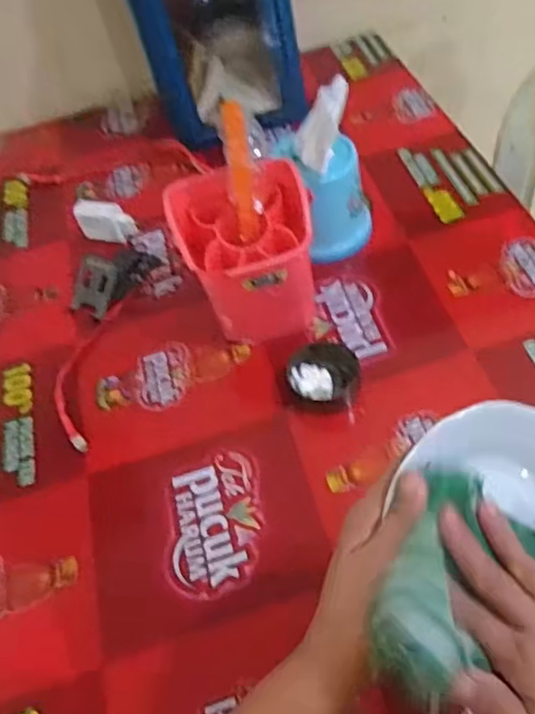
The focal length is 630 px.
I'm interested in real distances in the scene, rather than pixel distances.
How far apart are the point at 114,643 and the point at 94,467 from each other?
21.8 centimetres

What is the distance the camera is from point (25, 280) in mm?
1004

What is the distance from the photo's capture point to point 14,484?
0.762 metres

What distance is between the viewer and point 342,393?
2.412 ft

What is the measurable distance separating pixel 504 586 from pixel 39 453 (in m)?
0.604

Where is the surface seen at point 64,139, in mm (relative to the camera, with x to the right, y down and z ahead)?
(-370, -399, 1279)

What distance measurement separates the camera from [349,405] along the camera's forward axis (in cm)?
72.9

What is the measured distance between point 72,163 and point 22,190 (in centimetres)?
14.4

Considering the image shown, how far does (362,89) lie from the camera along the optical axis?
1.201 m

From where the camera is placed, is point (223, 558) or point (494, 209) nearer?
point (223, 558)

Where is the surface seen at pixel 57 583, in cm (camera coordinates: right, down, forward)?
(-21.3, 23.6, 66.3)

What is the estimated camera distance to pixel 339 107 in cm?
81.1

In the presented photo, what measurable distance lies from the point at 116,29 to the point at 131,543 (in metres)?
0.968

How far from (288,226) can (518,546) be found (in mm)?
539

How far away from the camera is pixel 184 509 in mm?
686

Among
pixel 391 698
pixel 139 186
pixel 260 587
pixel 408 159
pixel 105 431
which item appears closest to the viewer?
pixel 391 698

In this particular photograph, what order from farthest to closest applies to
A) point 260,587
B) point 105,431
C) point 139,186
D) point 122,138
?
point 122,138
point 139,186
point 105,431
point 260,587

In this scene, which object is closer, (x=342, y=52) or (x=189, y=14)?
(x=189, y=14)

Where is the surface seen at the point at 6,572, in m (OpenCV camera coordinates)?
(-0.273, 0.231, 0.690)

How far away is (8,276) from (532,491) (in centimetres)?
88.0

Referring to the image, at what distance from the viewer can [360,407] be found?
2.379ft

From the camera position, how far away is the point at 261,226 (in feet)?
2.531
